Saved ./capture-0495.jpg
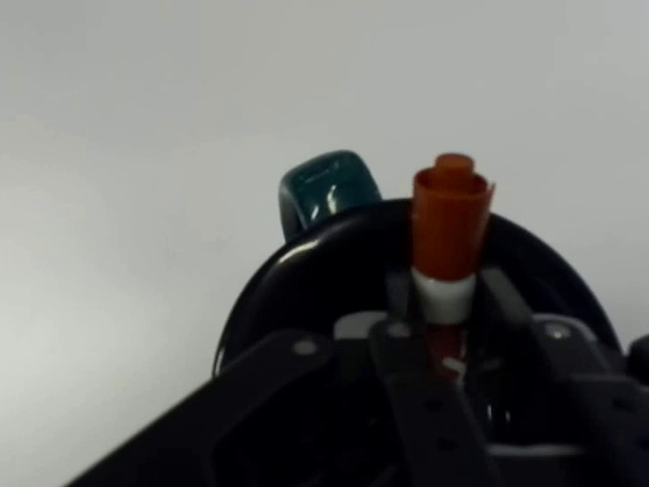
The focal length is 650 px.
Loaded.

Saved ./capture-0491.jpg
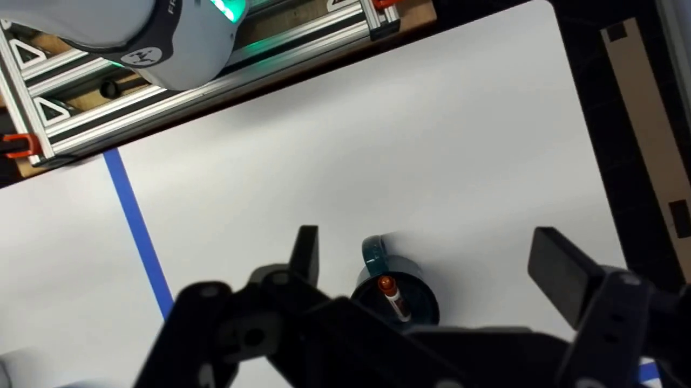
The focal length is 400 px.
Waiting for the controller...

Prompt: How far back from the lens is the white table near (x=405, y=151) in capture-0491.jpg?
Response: approximately 0.519 meters

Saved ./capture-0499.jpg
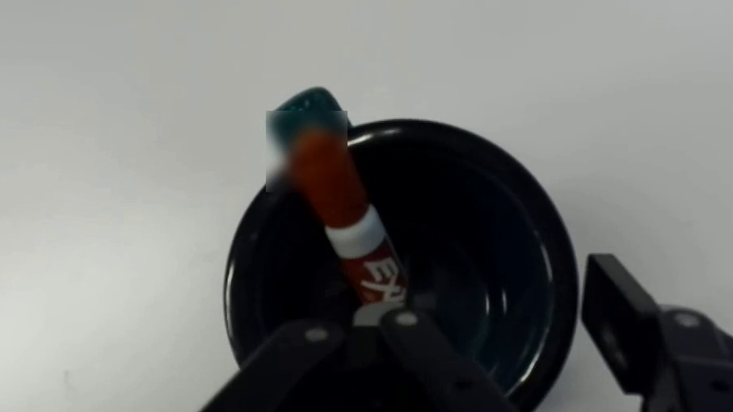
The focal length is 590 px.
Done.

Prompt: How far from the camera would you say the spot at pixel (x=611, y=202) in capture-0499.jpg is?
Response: approximately 0.270 meters

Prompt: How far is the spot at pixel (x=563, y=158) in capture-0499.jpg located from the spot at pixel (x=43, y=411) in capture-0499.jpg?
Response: approximately 0.254 meters

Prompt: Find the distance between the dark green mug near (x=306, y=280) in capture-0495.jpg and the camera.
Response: approximately 0.167 meters

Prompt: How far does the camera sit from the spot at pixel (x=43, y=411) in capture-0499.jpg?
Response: approximately 0.255 meters

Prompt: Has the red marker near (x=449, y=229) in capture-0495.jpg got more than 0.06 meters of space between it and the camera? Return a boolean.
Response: true

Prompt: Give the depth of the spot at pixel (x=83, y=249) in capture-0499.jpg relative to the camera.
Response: approximately 0.272 meters

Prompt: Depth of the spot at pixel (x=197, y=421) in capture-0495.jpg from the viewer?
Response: approximately 0.100 meters

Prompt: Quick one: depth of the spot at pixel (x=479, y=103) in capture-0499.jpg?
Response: approximately 0.284 meters

